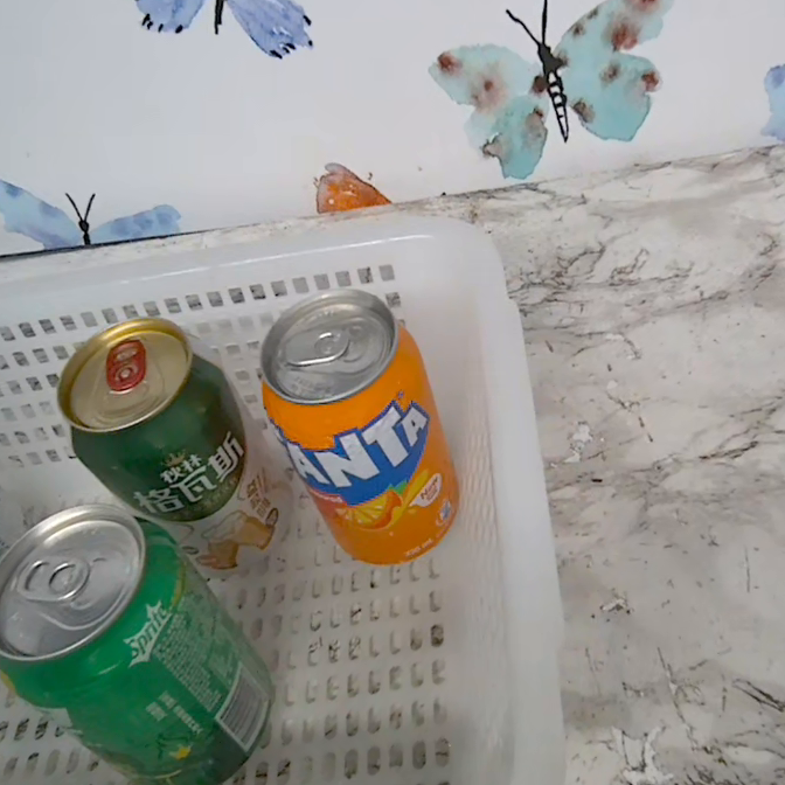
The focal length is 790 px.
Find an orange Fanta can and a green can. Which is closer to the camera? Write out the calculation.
Orange Fanta can: pixel (340, 360), depth ≈ 29.2 cm
Green can: pixel (113, 638), depth ≈ 24.2 cm
Comparison: 24.2 < 29.2
Closer to the camera: green can
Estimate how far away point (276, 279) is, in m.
0.369
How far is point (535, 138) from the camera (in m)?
0.523
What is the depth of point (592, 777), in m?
0.309
